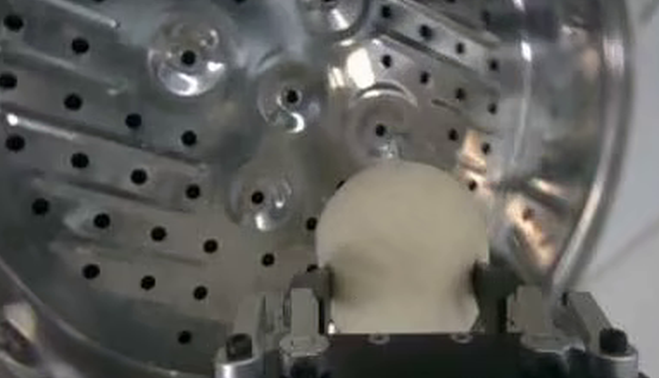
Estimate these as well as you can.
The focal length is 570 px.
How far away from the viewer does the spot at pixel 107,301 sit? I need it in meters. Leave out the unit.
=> 0.271
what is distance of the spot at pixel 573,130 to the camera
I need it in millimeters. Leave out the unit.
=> 286
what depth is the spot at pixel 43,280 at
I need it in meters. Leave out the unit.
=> 0.258
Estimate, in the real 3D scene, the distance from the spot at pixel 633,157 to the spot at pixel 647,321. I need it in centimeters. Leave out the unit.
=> 16.7
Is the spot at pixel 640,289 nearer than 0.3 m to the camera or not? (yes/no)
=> No.
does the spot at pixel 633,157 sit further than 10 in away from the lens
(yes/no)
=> Yes.
